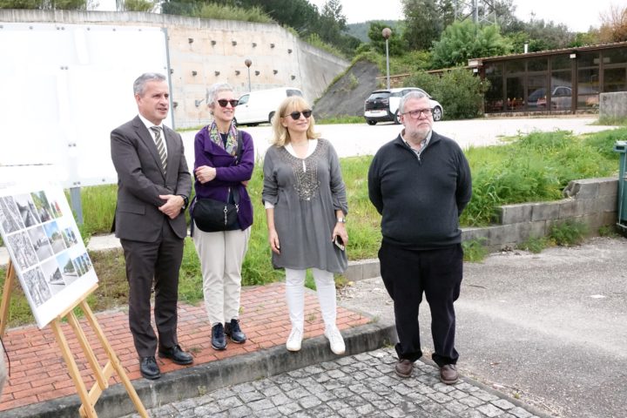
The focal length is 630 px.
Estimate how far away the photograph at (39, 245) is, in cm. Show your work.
Endpoints: (34, 227), (47, 258)
Physical size ~ 13.3 cm
Size in the image = sqrt((47 - 34)**2 + (258 - 227)**2) = 34 px
Distance from the camera = focal length * physical size / size in the image = 630 * 13.3 / 34 = 246.4 cm
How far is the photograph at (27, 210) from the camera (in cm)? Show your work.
Endpoints: (21, 193), (33, 225)
Physical size ~ 13.4 cm
Size in the image = sqrt((33 - 21)**2 + (225 - 193)**2) = 34 px
Distance from the camera = focal length * physical size / size in the image = 630 * 13.4 / 34 = 248.3 cm
